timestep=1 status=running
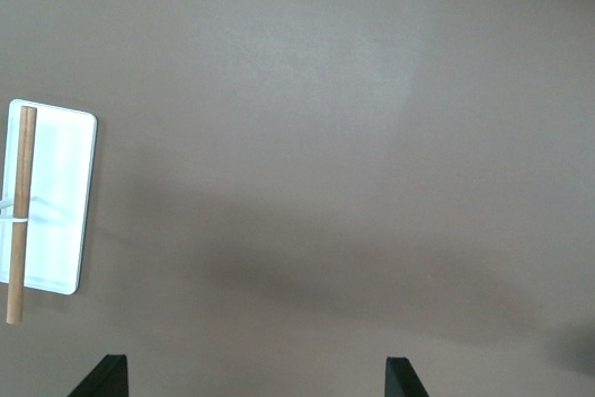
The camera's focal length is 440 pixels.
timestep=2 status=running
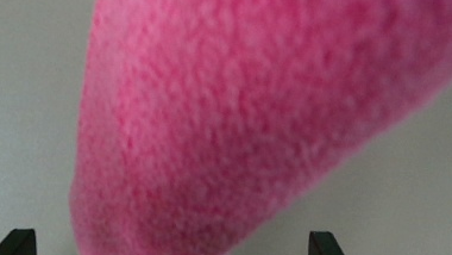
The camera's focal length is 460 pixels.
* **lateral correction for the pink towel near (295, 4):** 27 mm right
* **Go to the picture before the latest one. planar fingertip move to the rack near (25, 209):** 259 mm left, 29 mm up
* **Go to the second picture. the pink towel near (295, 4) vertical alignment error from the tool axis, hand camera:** 80 mm up
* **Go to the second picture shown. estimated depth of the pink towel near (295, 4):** 84 mm
